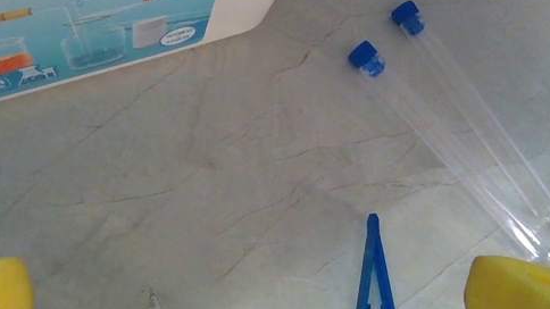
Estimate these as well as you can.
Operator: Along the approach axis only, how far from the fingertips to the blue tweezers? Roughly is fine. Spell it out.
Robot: Eleven centimetres
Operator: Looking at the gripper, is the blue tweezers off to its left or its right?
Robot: Right
